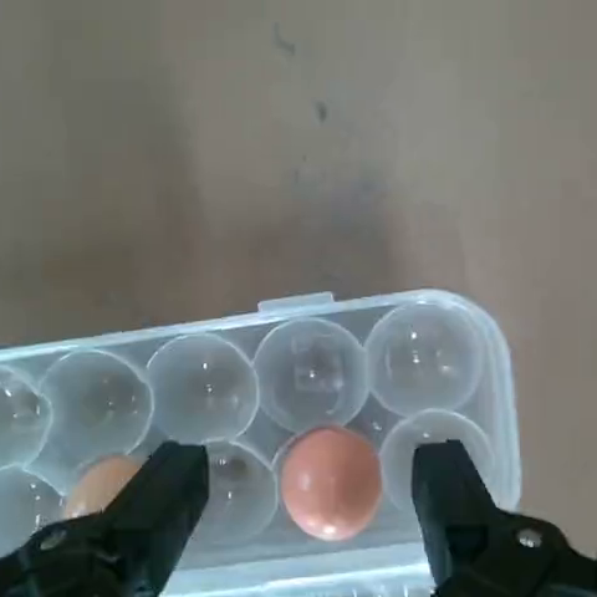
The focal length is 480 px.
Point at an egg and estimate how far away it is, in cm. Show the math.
Position in the image: (331, 481)
Edges: (330, 428), (330, 540)
Size in pixels = 540 − 428 = 112 px
Real size ≈ 4.3 cm
Depth = focal length × real size ÷ size in pixels = 480 × 4.3 ÷ 112 = 18.4 cm
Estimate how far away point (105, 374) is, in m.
0.211
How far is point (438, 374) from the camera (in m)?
0.212
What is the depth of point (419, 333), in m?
0.212
